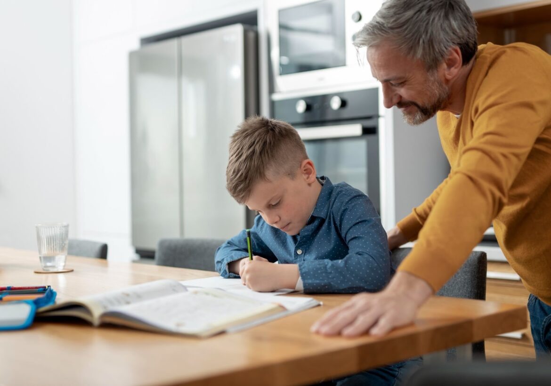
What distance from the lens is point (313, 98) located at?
277cm

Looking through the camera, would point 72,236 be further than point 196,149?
Yes

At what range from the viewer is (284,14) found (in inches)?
112

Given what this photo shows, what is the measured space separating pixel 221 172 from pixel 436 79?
1962 millimetres

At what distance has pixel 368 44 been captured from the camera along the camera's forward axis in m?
1.18

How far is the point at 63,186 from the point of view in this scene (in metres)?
4.14

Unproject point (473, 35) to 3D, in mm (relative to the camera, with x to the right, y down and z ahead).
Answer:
(378, -302, 1207)

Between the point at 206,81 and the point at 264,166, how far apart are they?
1844 millimetres

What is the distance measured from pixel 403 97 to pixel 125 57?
2.76 m

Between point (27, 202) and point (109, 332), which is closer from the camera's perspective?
point (109, 332)

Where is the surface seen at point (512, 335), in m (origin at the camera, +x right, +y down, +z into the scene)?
(0.81, 0.49, 2.17)

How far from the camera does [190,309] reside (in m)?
0.93

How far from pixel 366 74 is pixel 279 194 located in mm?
1358

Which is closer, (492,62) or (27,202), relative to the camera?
(492,62)

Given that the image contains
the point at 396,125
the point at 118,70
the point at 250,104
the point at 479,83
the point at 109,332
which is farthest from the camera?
the point at 118,70

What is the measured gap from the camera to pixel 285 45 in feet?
9.41

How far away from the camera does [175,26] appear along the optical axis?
337cm

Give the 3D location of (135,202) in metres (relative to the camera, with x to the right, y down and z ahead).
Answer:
(-0.78, 0.05, 3.55)

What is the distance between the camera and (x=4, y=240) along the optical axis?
3.90m

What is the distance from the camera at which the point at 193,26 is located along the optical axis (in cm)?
333

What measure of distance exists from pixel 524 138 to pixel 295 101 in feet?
6.30

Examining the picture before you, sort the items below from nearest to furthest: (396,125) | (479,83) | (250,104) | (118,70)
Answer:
1. (479,83)
2. (396,125)
3. (250,104)
4. (118,70)

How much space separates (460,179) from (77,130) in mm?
3598
